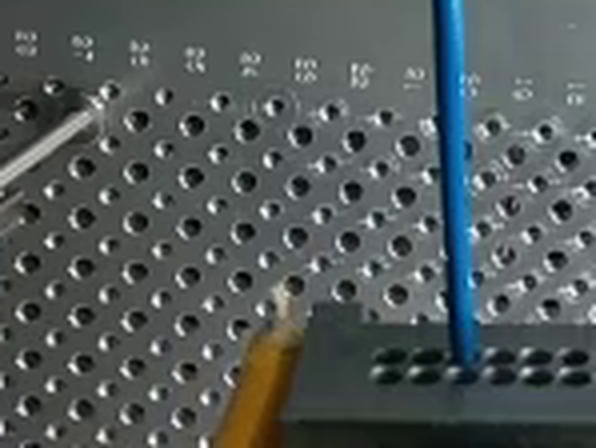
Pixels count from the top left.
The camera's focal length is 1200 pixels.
* **depth at the spot at <366, 18>:** 435 mm
* **the spot at <434, 190> → the spot at <366, 18> length:** 69 mm
* **the spot at <374, 238> depth value:** 460 mm
* **the spot at <294, 294> range from camera:** 470 mm
* **point-to-point distance the spot at <322, 118>–the spot at <134, 274>:** 98 mm
* **Euclidean the spot at <294, 294>–the spot at <230, 326>:** 29 mm
